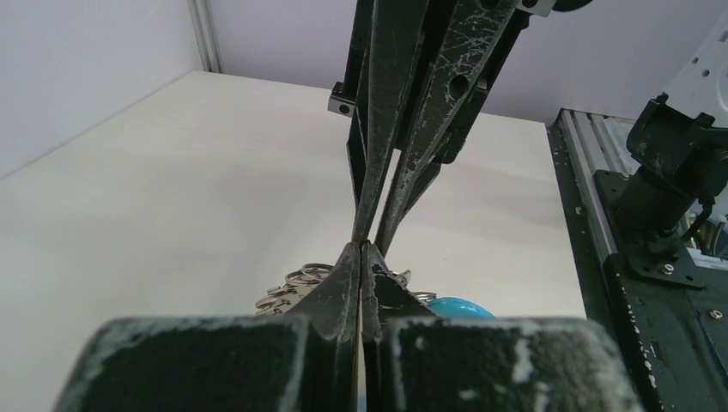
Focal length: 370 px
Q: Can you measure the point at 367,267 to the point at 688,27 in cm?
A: About 73.8 cm.
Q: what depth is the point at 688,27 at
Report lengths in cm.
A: About 56.9 cm.
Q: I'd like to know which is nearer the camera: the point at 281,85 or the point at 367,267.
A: The point at 367,267.
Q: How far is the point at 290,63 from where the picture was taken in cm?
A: About 77.1 cm.
